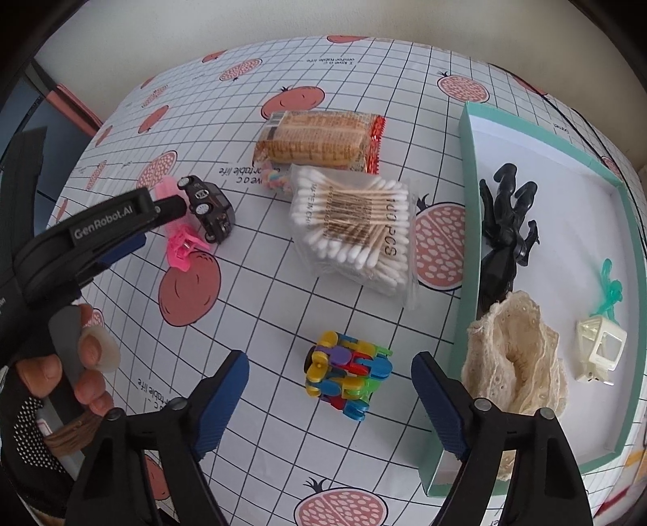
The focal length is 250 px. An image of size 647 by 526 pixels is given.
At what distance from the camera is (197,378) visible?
0.536 ft

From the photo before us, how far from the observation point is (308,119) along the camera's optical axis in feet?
0.505

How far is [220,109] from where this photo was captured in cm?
23.6

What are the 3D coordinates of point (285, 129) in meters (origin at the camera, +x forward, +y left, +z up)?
(0.156, 0.031, 0.115)

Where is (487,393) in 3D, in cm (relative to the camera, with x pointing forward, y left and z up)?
(9.2, -7.5, -5.1)

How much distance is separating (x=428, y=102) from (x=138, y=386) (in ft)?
1.305

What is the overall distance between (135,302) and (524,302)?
0.312 meters

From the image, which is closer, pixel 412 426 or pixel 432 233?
pixel 412 426

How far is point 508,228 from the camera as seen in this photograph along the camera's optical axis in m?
0.121

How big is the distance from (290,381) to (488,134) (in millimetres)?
268

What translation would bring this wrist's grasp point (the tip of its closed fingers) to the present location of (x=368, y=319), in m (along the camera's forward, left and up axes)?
(0.024, -0.024, 0.015)

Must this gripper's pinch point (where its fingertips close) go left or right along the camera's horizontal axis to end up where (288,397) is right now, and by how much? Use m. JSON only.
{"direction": "left", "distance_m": 0.027}

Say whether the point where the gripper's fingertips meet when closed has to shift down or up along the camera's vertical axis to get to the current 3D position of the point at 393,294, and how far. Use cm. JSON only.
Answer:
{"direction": "up", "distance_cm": 3.1}

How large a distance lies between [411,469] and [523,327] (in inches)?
4.48

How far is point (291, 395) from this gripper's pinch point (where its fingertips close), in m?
0.048

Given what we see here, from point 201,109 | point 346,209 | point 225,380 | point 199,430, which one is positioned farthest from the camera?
point 201,109

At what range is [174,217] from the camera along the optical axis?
5.90 inches

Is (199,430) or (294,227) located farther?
(294,227)

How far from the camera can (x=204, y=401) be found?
0.235 ft

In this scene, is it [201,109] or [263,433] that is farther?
[201,109]

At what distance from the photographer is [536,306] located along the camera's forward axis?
105 millimetres

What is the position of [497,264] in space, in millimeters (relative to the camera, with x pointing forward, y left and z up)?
(120, -98, 12)

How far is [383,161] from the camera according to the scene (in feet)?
0.583

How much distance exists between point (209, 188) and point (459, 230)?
0.190m

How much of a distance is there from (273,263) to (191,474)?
5.70 inches

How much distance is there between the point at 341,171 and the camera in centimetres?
14.5

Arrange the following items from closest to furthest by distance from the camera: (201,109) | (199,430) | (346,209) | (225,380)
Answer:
(199,430) < (225,380) < (346,209) < (201,109)
